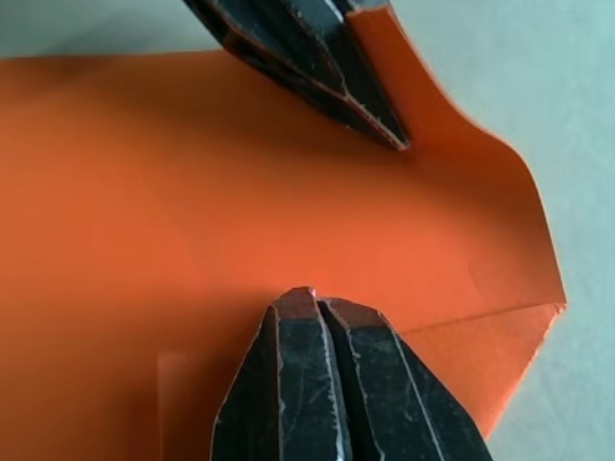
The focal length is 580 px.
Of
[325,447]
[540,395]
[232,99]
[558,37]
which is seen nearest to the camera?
[325,447]

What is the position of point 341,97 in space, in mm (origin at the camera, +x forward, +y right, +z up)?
(115, 7, 26)

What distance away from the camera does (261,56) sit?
11.8 cm

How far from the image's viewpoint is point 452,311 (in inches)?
4.19

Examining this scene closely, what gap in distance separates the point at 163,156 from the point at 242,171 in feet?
0.057

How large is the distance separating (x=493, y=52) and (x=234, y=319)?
94 mm

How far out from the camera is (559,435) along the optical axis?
101 millimetres

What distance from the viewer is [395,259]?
11.1 cm

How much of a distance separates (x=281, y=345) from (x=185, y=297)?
0.037 m

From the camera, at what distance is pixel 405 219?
0.114m

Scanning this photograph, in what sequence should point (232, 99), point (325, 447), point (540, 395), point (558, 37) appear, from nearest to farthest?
point (325, 447) → point (540, 395) → point (232, 99) → point (558, 37)

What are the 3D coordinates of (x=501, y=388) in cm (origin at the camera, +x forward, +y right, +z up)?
(10.2, 3.4, -2.8)

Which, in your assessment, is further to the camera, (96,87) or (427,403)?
(96,87)

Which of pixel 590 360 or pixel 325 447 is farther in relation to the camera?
pixel 590 360

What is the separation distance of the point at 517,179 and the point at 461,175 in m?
0.012

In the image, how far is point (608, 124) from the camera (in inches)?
5.35

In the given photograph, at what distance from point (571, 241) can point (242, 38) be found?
78 mm

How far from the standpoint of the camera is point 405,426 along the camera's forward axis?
64 mm

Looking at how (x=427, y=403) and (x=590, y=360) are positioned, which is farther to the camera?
(x=590, y=360)

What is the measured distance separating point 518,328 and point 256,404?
0.198ft

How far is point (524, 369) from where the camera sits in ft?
0.342

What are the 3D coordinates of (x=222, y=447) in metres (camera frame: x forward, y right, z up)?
(0.062, -0.009, -0.024)

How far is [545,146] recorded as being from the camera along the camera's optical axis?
13.1 cm
